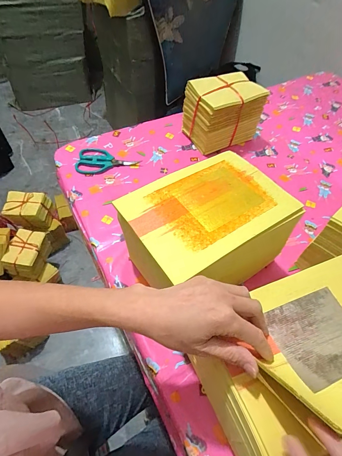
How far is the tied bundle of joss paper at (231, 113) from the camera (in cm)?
69.2
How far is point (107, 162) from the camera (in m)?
0.66
